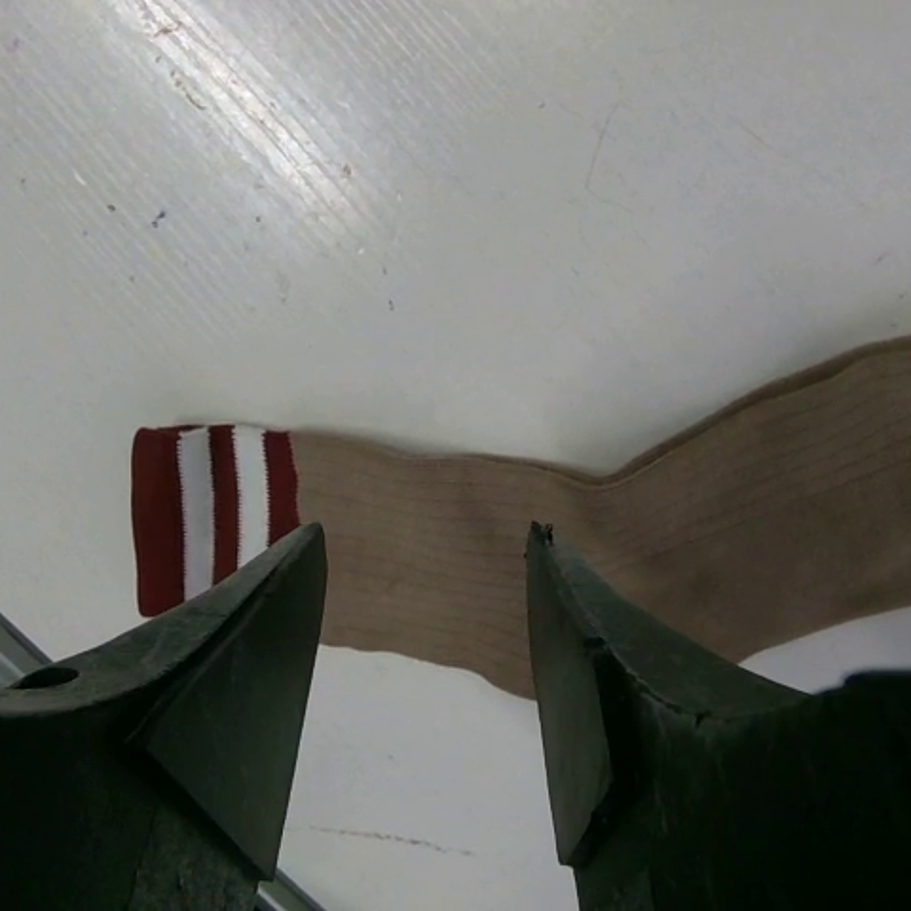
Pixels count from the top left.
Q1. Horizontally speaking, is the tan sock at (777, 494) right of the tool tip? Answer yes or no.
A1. Yes.

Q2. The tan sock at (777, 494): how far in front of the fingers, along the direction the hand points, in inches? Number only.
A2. 1.9

